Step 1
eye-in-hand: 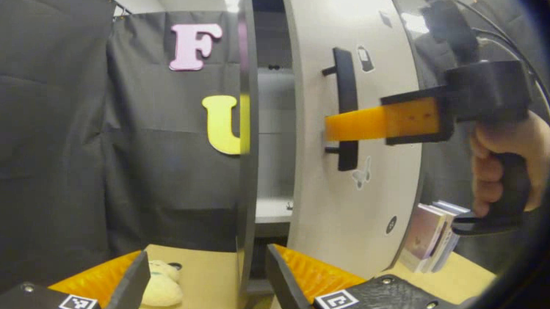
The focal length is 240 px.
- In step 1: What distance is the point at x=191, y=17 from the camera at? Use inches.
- Maybe 44.9 inches.
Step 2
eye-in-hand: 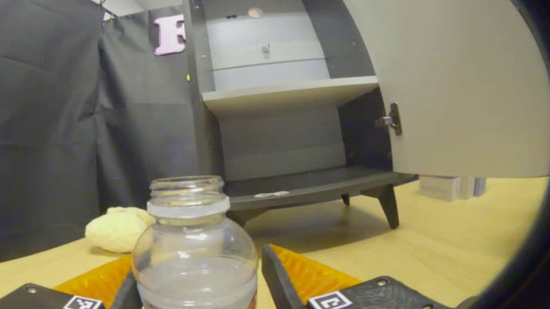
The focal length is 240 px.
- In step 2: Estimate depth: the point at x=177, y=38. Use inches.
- I'd estimate 43.6 inches.
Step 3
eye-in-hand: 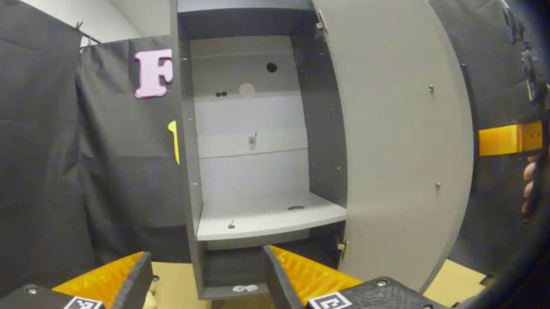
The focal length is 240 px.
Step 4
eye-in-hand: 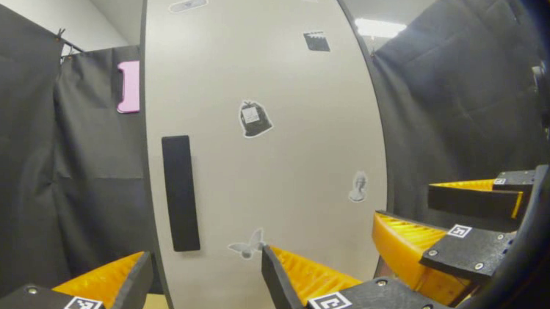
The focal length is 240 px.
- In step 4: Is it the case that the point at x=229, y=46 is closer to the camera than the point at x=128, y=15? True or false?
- true
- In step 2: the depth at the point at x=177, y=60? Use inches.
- Around 42.1 inches.
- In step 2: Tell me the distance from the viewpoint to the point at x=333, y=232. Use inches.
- About 20.3 inches from the camera.
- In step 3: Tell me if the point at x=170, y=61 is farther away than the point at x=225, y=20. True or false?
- true
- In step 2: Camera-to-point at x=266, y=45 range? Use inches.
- Roughly 26.6 inches from the viewpoint.
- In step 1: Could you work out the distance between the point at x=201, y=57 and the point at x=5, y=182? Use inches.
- That's roughly 46.5 inches.
